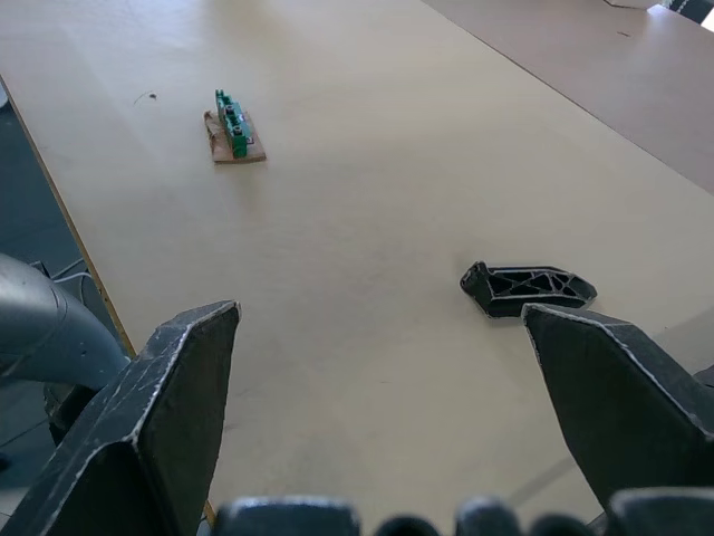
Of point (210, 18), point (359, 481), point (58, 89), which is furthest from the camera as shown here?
point (210, 18)

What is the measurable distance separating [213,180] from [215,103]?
7.3cm

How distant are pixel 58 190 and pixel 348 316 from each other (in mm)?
158

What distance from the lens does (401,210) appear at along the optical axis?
23.3 centimetres

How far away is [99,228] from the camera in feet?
0.66

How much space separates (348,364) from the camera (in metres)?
0.17

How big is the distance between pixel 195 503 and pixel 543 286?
174 millimetres

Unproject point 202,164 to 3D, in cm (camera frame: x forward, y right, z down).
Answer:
(23.8, -8.4, -5.5)

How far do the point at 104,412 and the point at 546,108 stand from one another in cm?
34.7

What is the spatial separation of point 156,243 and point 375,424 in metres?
0.13

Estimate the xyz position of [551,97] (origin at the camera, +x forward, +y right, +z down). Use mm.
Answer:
(338, 152, -131)

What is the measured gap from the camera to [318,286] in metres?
0.20

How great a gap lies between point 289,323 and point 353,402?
4.3 cm

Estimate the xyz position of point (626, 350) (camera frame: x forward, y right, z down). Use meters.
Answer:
(0.071, 0.044, 0.014)

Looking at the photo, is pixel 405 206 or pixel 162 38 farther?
pixel 162 38

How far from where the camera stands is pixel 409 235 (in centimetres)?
22.3

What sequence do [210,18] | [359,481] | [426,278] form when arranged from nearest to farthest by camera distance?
[359,481] < [426,278] < [210,18]

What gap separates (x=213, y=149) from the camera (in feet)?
0.81

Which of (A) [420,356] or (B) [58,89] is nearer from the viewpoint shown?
(A) [420,356]

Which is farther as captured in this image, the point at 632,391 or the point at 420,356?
the point at 420,356

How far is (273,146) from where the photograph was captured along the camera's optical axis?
253mm

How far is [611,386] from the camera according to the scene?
7.3cm

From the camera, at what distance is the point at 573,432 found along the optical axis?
0.09 m
